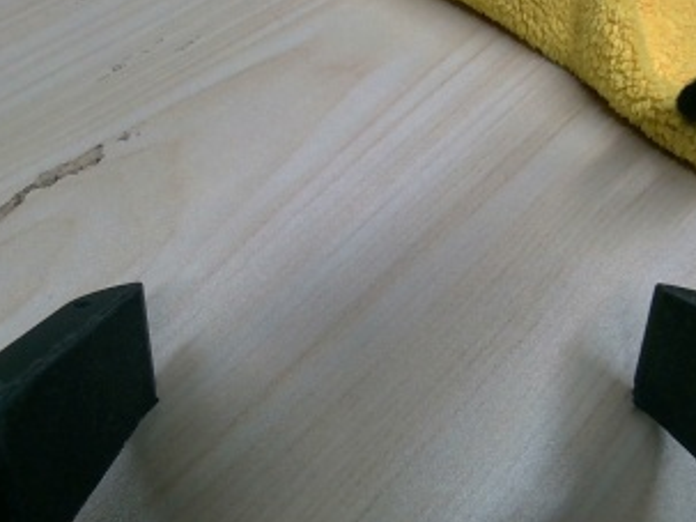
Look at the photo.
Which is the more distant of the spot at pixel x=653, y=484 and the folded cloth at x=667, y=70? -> folded cloth at x=667, y=70
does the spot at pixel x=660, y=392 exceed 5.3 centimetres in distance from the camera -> Yes
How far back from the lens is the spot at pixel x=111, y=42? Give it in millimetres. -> 144
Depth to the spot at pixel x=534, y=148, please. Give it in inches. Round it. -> 5
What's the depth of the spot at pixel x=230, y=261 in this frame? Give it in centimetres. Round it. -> 11
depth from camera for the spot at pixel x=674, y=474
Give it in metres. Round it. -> 0.09
